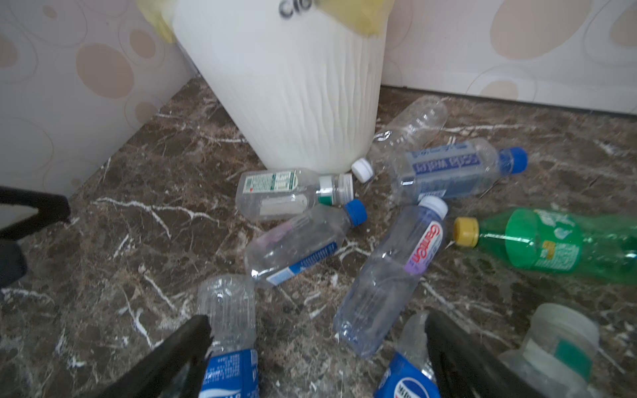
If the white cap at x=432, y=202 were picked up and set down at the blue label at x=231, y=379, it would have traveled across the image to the left.
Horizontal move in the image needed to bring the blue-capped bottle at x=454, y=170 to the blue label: left.
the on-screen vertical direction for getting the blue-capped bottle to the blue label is down
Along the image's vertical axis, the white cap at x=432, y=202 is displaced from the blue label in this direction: up.
